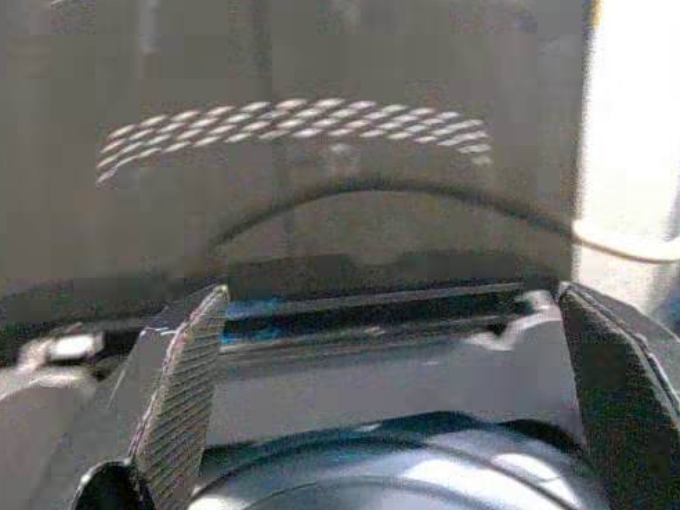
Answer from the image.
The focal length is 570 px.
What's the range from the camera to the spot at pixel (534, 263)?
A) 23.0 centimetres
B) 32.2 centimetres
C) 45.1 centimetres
C
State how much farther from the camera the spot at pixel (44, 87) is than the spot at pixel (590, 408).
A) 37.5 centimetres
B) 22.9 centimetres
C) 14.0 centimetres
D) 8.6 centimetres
B
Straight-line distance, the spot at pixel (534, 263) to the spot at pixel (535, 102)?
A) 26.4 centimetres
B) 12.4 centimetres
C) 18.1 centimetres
B
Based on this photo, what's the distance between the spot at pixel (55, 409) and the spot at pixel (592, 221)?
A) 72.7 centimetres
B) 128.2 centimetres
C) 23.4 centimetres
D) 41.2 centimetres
D
